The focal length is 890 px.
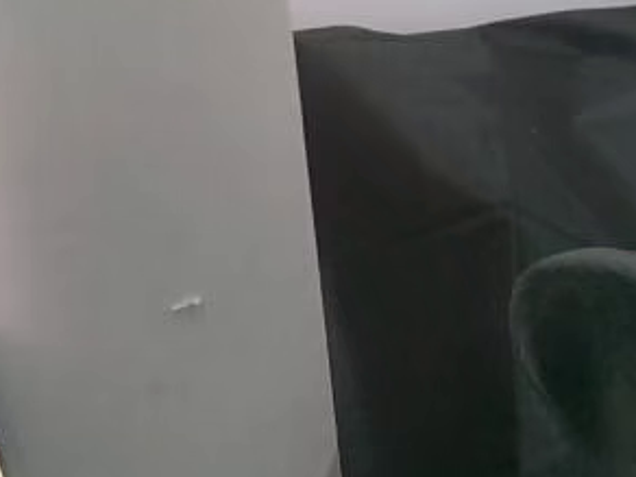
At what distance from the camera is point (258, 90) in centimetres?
7.7

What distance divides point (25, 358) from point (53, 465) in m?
0.012

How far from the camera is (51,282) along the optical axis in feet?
0.238

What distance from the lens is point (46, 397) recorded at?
0.077 metres

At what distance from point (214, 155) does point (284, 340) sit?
20mm

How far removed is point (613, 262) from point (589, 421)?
0.63 inches

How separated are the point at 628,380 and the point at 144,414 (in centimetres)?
4.3

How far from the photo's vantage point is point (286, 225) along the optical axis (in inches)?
3.24

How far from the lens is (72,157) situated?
7.0 centimetres

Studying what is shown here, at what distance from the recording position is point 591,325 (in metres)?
0.090

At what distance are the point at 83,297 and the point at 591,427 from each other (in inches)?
1.97

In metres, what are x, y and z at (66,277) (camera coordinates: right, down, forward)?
(-0.021, 0.003, 0.073)

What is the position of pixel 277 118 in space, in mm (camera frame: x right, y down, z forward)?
(-4, -11, 79)

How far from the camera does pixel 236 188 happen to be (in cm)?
7.7

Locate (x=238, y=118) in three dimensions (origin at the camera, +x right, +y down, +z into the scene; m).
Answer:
(-0.007, -0.010, 0.076)

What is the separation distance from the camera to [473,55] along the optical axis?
0.549 m

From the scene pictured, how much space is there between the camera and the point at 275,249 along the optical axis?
0.081 meters

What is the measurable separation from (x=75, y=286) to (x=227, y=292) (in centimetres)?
1.4
